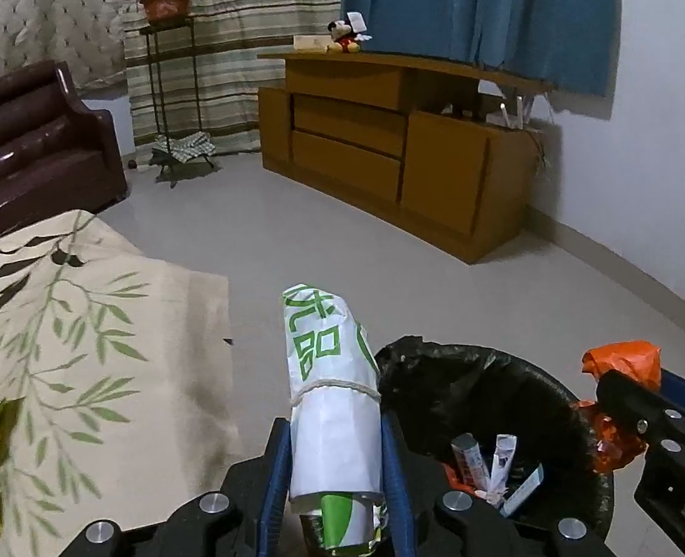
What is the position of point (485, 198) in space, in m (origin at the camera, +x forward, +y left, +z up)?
(1.229, -0.482, 0.283)

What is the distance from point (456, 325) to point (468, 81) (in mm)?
995

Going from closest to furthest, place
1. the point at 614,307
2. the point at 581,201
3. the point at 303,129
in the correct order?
the point at 614,307, the point at 581,201, the point at 303,129

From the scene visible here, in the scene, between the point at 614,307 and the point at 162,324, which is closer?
the point at 162,324

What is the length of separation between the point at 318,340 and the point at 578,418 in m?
0.268

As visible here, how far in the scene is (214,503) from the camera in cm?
6.9

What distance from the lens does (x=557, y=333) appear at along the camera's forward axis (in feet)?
3.567

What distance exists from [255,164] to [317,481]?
2.323 metres

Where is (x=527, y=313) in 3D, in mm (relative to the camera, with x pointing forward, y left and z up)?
(1159, -606, -99)

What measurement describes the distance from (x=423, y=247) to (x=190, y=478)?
1.387 m

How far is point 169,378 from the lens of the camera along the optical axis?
17.4 centimetres

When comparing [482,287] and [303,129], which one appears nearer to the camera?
[482,287]

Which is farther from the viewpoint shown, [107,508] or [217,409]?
[217,409]

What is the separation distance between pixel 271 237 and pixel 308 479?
1.460 metres

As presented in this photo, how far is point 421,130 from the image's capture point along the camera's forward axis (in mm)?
1269

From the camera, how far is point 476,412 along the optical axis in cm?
33.0

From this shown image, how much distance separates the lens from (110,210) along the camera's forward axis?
1.804m

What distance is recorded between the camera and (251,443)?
30.64 inches

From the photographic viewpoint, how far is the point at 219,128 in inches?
87.12

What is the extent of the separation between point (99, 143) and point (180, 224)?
2.418 feet

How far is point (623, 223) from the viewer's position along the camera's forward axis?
1.284 meters

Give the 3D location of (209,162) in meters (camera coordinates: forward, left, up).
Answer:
(2.263, 0.823, 0.749)

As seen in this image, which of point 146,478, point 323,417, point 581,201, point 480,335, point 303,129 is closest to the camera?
point 323,417
